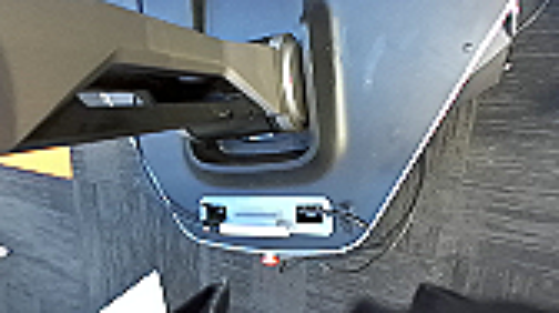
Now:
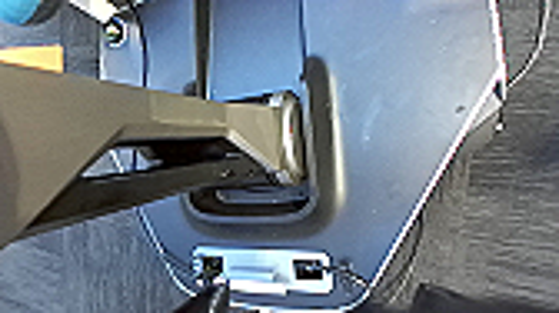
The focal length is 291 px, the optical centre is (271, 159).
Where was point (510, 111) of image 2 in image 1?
[520, 55]
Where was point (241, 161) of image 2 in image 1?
[240, 101]
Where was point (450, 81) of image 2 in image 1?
[458, 16]
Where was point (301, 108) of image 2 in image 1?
[301, 51]
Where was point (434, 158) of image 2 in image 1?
[437, 99]
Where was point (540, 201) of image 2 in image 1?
[544, 148]
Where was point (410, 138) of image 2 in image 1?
[414, 79]
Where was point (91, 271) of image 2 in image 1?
[103, 228]
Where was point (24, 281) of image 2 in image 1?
[41, 240]
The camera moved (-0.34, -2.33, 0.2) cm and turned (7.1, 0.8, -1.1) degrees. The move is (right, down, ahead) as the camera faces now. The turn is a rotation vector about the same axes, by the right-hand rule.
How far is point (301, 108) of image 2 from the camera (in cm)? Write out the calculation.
In image 1: (301, 51)
Lens distortion: small
Corrected for the turn = (301, 51) rotated by (-7.1, -0.8, 1.1) degrees = (298, 91)
Disparity in y = 91 - 108 = -17 px
Pixels from centre = 91 - 159 = -68 px
Depth = (focal length · move down - pixels from centre · move ahead) / disparity = (291 · (-2.33) - (-68) · 0.2) / (-17) = (-678.03 - (-13.6)) / (-17) = -664.43 / (-17) = 39.1 cm
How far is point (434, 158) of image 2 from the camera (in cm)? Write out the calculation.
In image 1: (437, 99)
Lens distortion: small
Corrected for the turn = (437, 99) rotated by (-7.1, -0.8, 1.1) degrees = (430, 139)
Disparity in y = 139 - 158 = -19 px
Pixels from centre = 139 - 159 = -20 px
Depth = (focal length · move down - pixels from centre · move ahead) / disparity = (291 · (-2.33) - (-20) · 0.2) / (-19) = (-678.03 - (-4)) / (-19) = -674.03 / (-19) = 35.5 cm
